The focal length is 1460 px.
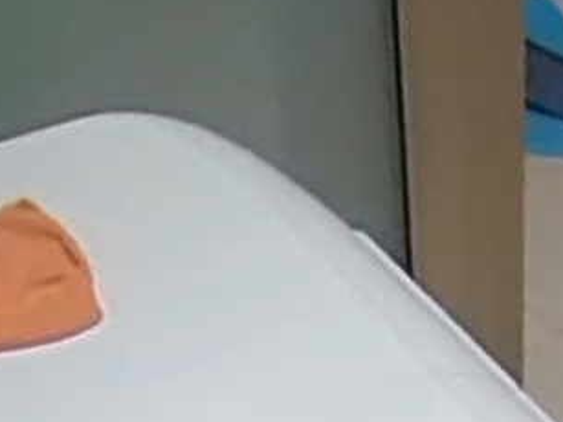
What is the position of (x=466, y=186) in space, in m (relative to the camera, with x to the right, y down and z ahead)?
(0.184, -0.025, 1.444)

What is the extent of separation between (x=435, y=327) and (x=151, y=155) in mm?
185

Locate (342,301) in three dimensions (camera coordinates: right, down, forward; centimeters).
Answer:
(2.7, 4.1, 65.2)

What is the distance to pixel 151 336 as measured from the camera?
0.647 meters

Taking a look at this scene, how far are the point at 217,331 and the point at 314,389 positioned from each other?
0.052 meters

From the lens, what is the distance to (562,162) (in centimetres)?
202.5

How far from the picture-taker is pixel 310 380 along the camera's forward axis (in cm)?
62.7

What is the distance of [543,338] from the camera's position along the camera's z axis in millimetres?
1769

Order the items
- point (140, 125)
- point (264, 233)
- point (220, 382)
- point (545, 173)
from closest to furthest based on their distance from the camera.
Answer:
point (220, 382), point (264, 233), point (140, 125), point (545, 173)

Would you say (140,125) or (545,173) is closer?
(140,125)

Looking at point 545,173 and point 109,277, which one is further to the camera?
point 545,173

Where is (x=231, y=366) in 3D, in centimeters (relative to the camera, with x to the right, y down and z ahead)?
(-2.1, 6.7, 63.3)

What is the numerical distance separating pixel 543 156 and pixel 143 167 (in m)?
1.354

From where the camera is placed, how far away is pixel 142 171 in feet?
2.385

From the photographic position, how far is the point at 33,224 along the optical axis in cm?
70.0

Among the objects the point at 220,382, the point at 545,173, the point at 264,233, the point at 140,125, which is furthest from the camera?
the point at 545,173

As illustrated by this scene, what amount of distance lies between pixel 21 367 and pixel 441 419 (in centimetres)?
18.1

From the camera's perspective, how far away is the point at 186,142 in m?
0.764

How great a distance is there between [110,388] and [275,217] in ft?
0.412

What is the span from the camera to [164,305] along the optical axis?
66.1 centimetres

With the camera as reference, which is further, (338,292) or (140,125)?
(140,125)

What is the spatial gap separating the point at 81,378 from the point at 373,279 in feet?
0.445

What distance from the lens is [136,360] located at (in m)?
0.640
